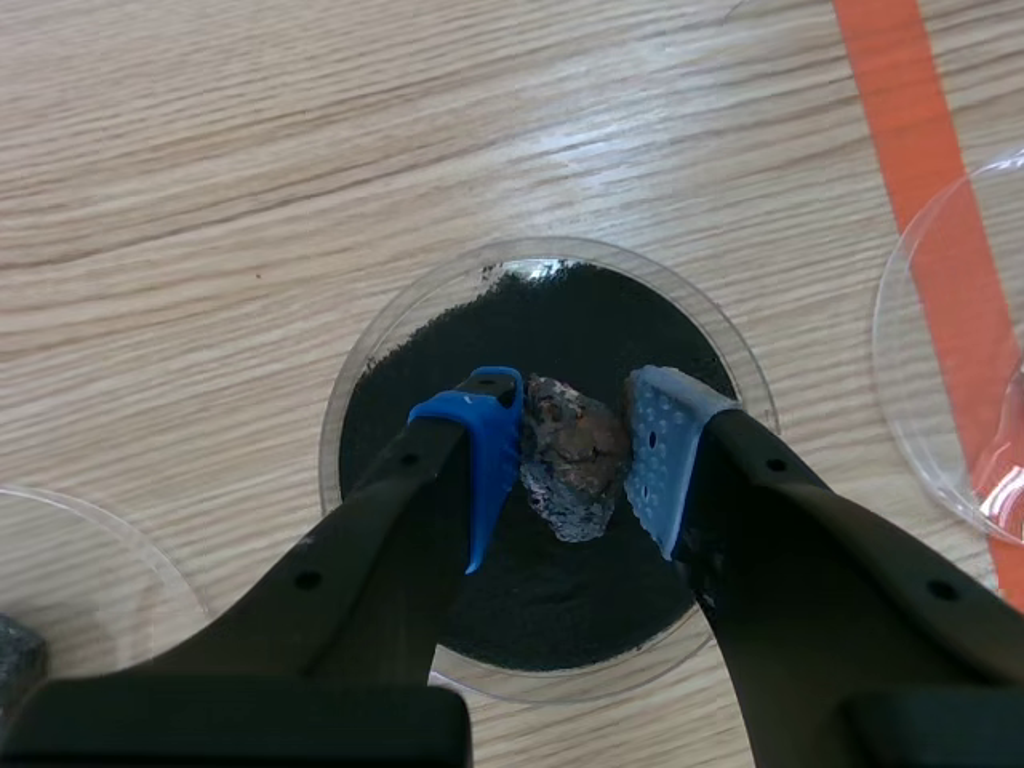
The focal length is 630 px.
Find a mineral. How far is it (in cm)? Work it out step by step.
Position in the image: (575, 464)
Edges: (522, 455), (625, 464)
Size in pixels = √((625 - 522)² + (464 - 455)²) = 103 px
Real size ≈ 2.3 cm
Depth = focal length · real size / size in pixels = 630 · 2.3 / 103 = 14.1 cm
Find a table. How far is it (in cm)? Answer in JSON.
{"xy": [194, 192], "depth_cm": 13.3}
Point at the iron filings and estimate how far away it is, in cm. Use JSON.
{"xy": [528, 600], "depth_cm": 13.0}
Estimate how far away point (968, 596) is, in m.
0.072
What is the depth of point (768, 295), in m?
0.141
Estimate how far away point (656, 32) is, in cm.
14.3
